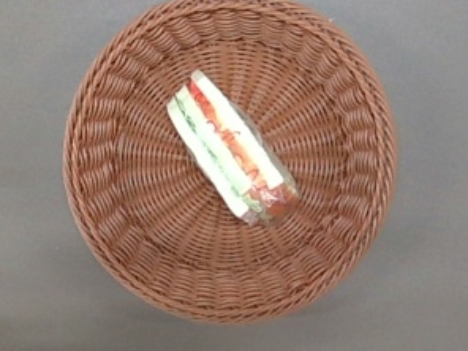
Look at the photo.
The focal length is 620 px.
Prompt: If the frame stays fixed, which way must the picture move to put the reddish-brown wicker basket at pixel x=113, y=209 in the centre, right or left?
Response: right

Prompt: A tally swapped the sizes of the two items. Which item, the sandwich or the reddish-brown wicker basket at pixel x=113, y=209, did it record as the small one?
Response: the reddish-brown wicker basket

Prompt: Suppose the reddish-brown wicker basket at pixel x=113, y=209 and the sandwich traded containers that were each made to measure. Which would end up with spare room, the reddish-brown wicker basket at pixel x=113, y=209 or the sandwich?
Response: the sandwich

